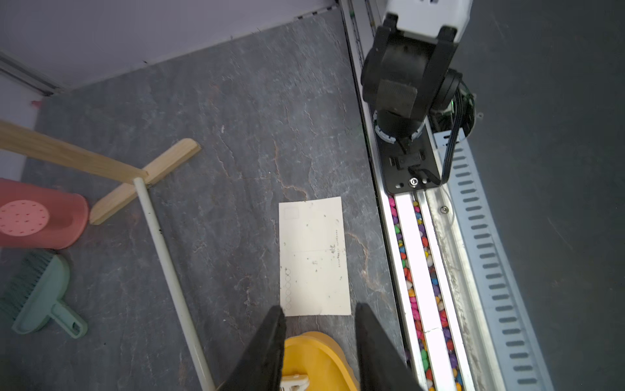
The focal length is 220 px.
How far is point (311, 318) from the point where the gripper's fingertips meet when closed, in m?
0.21

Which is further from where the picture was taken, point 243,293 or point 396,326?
point 243,293

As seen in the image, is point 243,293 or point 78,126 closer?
point 243,293

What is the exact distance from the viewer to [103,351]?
326 millimetres

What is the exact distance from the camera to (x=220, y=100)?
0.40 m

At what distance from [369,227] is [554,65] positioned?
33.0 centimetres

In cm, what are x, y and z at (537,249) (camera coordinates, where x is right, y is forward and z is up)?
(25.9, 25.6, -6.2)

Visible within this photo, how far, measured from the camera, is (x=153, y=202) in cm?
37.5

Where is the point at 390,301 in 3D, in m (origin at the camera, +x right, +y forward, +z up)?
(0.092, 0.269, -0.125)

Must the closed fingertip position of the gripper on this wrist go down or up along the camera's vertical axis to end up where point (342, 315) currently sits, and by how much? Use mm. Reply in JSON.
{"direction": "down", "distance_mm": 94}

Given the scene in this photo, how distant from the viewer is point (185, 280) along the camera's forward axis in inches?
12.94

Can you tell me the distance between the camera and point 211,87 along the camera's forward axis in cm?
41.3

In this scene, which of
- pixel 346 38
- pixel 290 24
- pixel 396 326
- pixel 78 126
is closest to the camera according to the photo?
pixel 396 326

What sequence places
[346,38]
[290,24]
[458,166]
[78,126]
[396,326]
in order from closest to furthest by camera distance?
[396,326] < [458,166] < [346,38] < [290,24] < [78,126]

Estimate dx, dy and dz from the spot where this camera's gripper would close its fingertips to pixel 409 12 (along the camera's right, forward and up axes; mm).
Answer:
(72, 74, 181)

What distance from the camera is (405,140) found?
11.85 inches

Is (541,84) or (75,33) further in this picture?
(75,33)

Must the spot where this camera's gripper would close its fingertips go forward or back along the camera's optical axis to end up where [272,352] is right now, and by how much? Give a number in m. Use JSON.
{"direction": "back", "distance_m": 0.021}

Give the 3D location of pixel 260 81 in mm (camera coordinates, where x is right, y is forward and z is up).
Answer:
(-97, 393, 186)

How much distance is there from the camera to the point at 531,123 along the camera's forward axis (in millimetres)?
290

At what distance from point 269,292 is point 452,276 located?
0.767 feet

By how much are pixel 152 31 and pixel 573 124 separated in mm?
705

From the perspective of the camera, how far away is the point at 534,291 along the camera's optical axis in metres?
0.25

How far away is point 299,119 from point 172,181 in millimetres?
240

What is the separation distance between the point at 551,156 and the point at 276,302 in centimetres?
39.5

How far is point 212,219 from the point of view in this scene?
34.5 centimetres

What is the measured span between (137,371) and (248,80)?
45.5 centimetres
